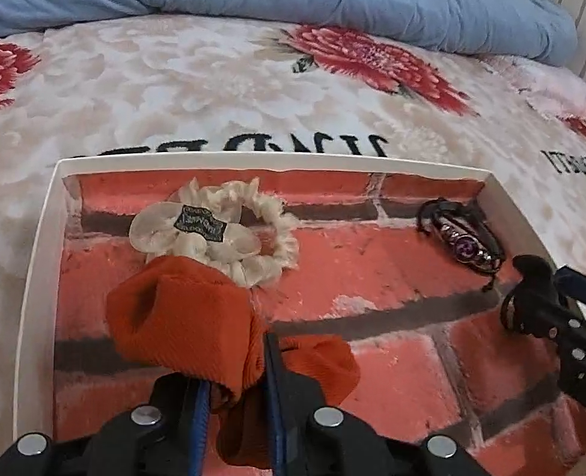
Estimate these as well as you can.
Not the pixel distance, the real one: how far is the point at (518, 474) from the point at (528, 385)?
6.0 cm
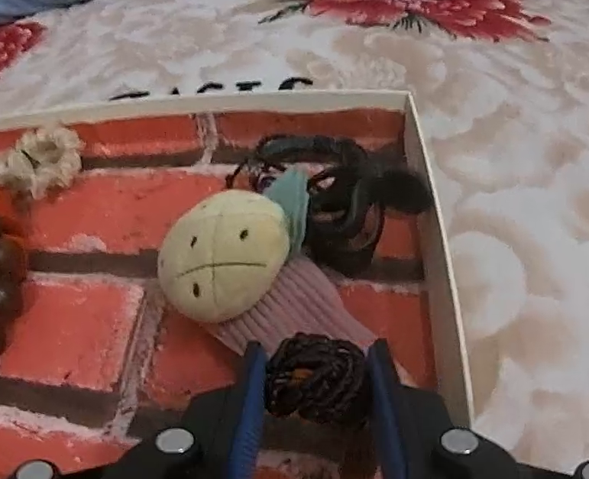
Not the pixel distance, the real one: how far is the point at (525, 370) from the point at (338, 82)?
23.2 cm
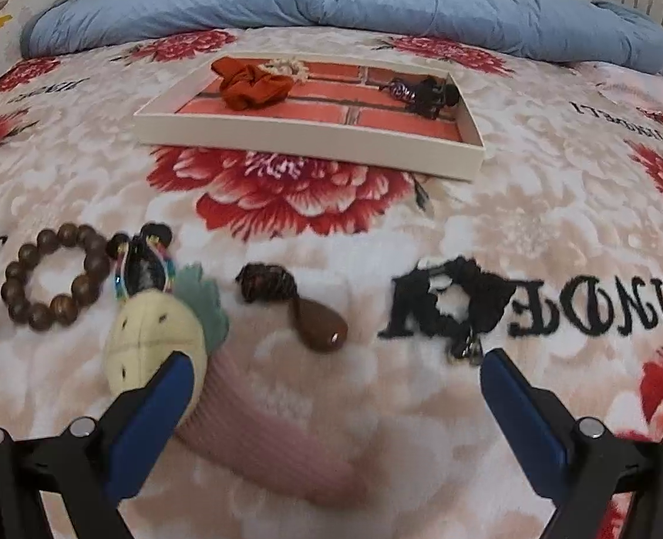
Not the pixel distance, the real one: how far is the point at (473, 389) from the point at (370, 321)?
6.6 cm
